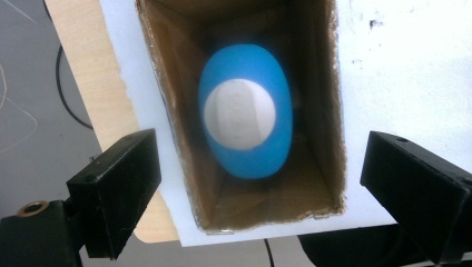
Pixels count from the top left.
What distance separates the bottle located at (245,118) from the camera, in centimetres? 10.4 centimetres
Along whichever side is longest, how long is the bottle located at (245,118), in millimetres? 78 millimetres
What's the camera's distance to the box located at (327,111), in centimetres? 13.9 centimetres
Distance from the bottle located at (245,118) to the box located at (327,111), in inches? 2.4 inches
